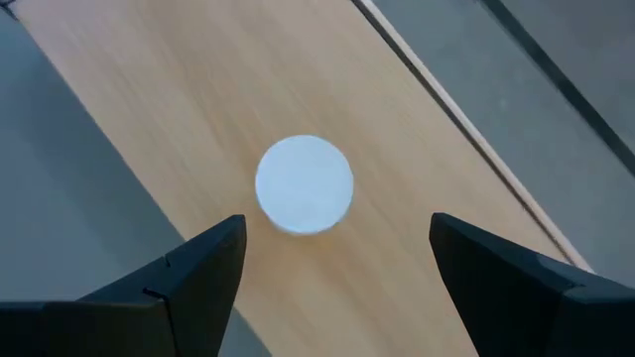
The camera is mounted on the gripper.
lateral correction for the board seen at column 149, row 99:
left
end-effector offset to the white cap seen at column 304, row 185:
0.6 inches left, 0.1 inches up and 1.5 inches forward
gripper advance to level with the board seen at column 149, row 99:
4.6 inches
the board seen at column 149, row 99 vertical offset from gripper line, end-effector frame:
1.2 inches up
